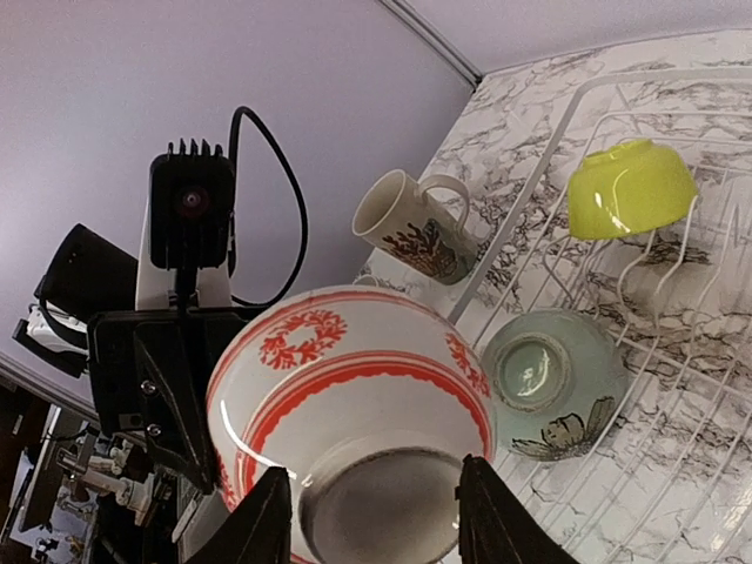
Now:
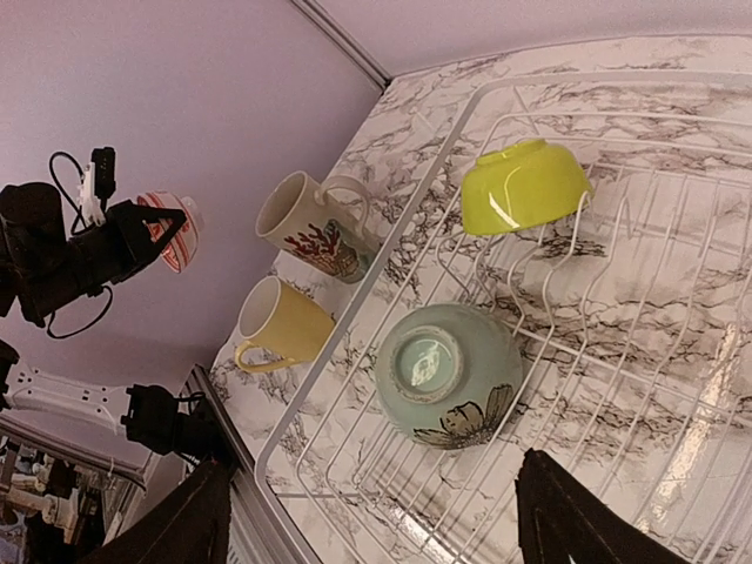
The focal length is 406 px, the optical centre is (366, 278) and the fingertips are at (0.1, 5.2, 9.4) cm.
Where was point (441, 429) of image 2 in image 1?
[540, 440]
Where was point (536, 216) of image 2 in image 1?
[646, 221]
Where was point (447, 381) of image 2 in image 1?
[552, 391]
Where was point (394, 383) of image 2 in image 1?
[497, 391]
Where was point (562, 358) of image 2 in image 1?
[663, 371]
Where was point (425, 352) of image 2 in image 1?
[532, 360]
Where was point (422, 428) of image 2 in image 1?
[522, 438]
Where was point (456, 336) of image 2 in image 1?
[563, 345]
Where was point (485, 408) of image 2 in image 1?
[587, 420]
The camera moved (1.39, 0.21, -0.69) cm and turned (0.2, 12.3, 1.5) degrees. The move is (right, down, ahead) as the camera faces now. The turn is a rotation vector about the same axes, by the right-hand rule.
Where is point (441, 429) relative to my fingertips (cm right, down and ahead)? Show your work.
Match in image 1: (540, 440)
Lens distortion: too large to triangulate
Estimated depth ≈ 26.4 cm
Right of the camera ≈ 5.2 cm
Down from the camera ≈ 10.4 cm
From the fingertips = (right, down, depth) - fingertips = (5.2, 10.4, 26.4) - (0.1, 5.2, 9.4) = (5.1, 5.2, 17.0) cm
Between the fingers? no
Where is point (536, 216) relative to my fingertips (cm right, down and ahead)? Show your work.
Match in image 1: (646, 221)
Lens distortion: too large to triangulate
Estimated depth ≈ 25.4 cm
Right of the camera ≈ 11.4 cm
Down from the camera ≈ -4.2 cm
From the fingertips = (right, down, depth) - fingertips = (11.4, -4.2, 25.4) - (0.1, 5.2, 9.4) = (11.3, -9.4, 16.0) cm
Between the fingers? no
